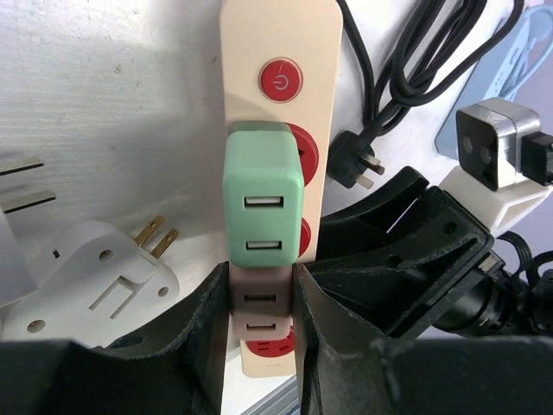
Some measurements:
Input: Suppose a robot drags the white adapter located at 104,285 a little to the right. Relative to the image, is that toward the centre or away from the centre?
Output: Toward the centre
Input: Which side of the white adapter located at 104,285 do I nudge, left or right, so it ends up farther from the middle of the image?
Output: Right
